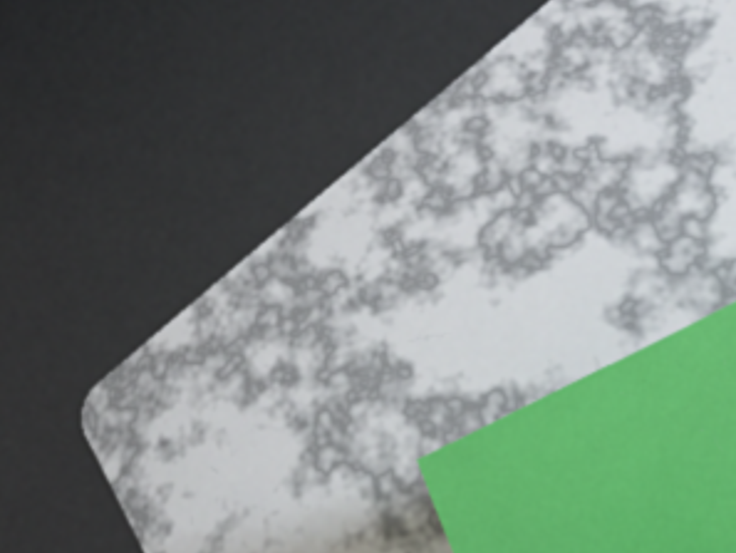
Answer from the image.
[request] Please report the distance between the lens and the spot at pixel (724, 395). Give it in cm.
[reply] 11.3 centimeters.
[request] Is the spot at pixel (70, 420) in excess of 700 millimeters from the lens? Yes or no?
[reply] No.
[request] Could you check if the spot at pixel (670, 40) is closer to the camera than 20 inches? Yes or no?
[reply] Yes.
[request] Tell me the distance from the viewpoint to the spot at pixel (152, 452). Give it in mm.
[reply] 259 millimeters.
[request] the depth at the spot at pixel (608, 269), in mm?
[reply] 222 millimeters.
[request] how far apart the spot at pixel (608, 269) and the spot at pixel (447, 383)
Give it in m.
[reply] 0.059 meters.
